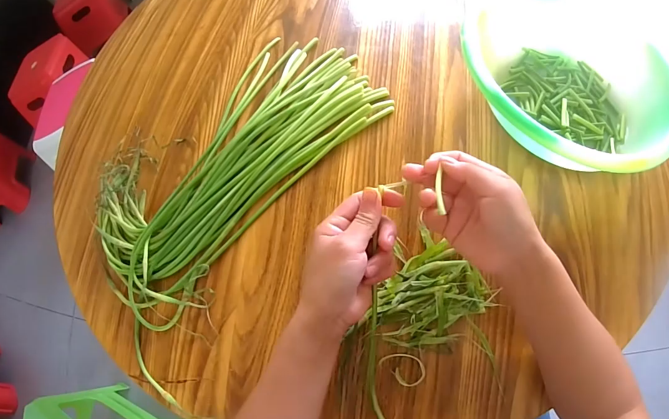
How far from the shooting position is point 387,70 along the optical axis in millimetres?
490

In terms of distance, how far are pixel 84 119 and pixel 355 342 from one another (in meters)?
0.58

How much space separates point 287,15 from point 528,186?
17.75 inches

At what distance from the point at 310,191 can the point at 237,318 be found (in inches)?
6.40

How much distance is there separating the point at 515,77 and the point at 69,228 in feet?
2.20

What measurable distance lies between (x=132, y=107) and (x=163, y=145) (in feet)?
0.41

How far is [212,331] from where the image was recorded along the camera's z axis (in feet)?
1.28

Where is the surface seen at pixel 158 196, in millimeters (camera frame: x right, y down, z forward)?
(-234, -19, 468)

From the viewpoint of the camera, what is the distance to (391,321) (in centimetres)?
36.3

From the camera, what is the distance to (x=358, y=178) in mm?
431

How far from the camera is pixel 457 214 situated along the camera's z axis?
327 mm

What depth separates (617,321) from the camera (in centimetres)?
32.1

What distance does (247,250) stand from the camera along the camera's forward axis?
1.376 ft

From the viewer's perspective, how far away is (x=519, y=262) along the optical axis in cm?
28.3

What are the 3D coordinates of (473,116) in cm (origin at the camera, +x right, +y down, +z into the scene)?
(17.1, -11.7, 44.3)

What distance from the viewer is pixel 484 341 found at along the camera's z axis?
343mm

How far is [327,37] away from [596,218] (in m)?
0.44

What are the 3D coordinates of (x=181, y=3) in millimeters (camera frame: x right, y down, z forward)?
(-315, -411, 645)
